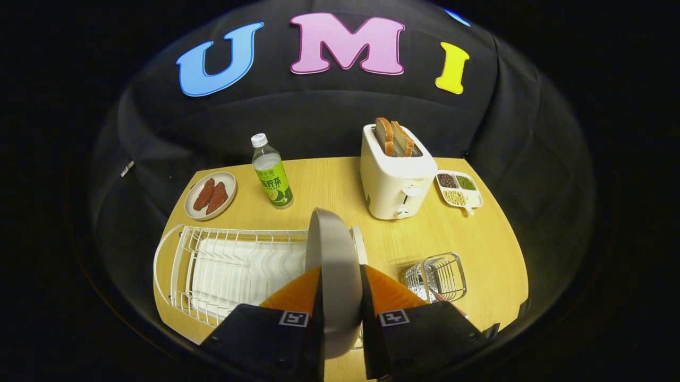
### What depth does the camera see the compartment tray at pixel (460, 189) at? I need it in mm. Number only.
438

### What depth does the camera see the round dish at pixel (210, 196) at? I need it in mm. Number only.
392

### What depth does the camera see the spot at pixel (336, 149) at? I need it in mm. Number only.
606

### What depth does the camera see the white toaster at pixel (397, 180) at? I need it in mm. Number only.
284

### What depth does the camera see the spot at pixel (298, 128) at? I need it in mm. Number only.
508

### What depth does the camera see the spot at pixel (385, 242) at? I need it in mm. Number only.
353

